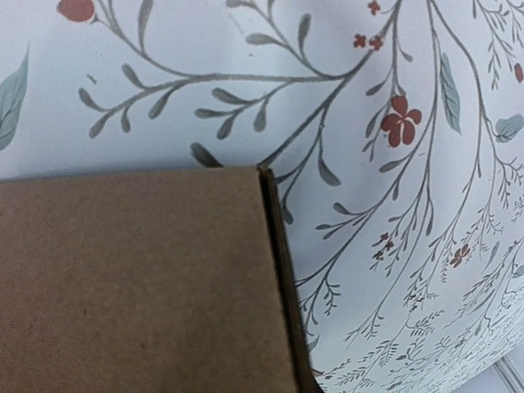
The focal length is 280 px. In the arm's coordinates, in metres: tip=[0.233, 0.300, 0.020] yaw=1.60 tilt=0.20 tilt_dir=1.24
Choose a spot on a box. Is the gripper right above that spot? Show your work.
Box: at (146, 282)
Where the gripper would land: (260, 314)
Offset right in the image ~ -0.025 m
Offset up in the image ~ 0.055 m
Image right, in the arm's axes = (cos(yaw), sin(yaw)) = (cos(1.60), sin(1.60)) = (-0.029, 1.000)
Image up, in the arm's axes = (-sin(yaw), cos(yaw)) = (-1.000, -0.029)
Move = offset right * image right + offset up * image up = -0.025 * (-0.029, 1.000) + 0.055 * (-1.000, -0.029) = (-0.054, -0.027) m
Target = tip + move = (0.233, 0.300) + (-0.054, -0.027) = (0.179, 0.273) m
Length of the move = sqrt((-0.054)**2 + (-0.027)**2) = 0.060 m
Lined up (within 0.02 m)? 0.060 >= 0.02, so no
